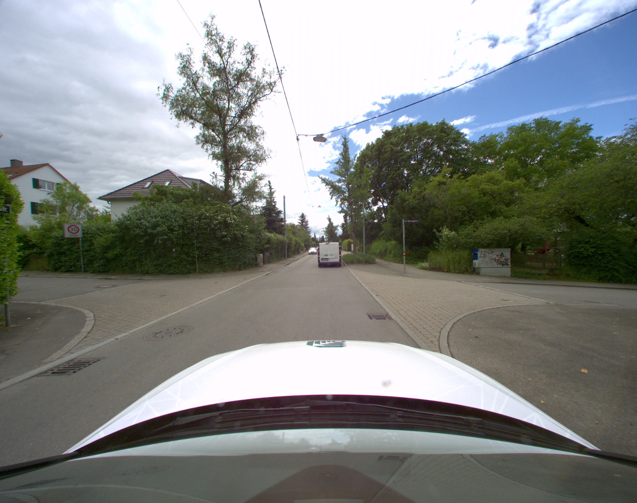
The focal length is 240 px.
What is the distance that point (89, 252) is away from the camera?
48.7 ft

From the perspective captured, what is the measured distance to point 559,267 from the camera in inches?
621

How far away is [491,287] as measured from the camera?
404 inches

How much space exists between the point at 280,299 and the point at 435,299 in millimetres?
4777

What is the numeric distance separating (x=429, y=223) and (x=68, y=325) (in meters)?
19.5

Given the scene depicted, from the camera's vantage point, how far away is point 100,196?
25.1 m

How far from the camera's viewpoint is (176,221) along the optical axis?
14252mm

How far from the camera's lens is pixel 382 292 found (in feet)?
27.7

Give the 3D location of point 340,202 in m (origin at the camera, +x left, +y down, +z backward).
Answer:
(-1.78, -4.65, -23.66)

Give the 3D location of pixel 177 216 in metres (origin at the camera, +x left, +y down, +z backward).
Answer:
(9.00, -2.06, -14.78)

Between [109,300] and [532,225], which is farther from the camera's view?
[532,225]

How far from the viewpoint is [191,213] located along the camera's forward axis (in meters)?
14.5

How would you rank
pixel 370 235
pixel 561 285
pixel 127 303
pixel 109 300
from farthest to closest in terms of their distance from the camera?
pixel 370 235 > pixel 561 285 > pixel 109 300 > pixel 127 303

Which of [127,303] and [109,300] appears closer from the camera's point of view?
[127,303]

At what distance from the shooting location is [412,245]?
70.6 ft

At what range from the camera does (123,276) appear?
13538 millimetres

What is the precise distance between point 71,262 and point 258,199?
12.3 m

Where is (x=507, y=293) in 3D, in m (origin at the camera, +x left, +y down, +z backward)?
(-6.96, 1.61, -9.00)

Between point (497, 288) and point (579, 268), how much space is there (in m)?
10.0

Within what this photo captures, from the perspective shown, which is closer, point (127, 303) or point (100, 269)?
point (127, 303)

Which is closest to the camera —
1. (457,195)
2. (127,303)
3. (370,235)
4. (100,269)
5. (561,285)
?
(127,303)

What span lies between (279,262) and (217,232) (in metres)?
11.6

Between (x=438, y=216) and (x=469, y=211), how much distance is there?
18.6 ft
